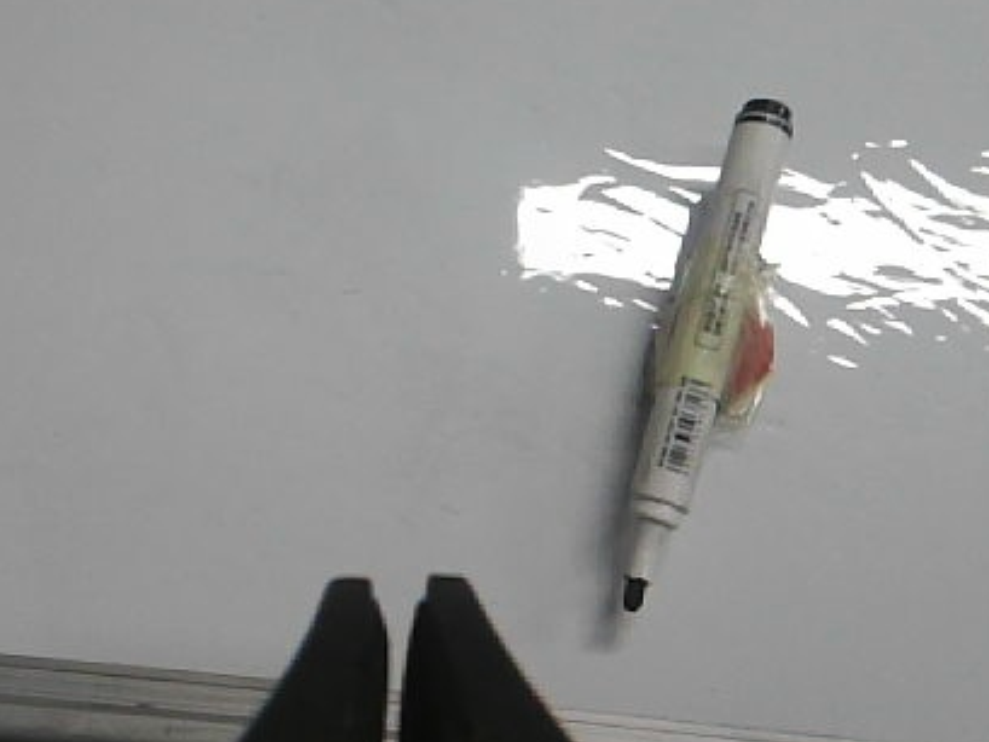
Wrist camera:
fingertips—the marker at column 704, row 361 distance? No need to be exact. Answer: Close to 20 centimeters.
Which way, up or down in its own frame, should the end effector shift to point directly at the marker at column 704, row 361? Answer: It's down.
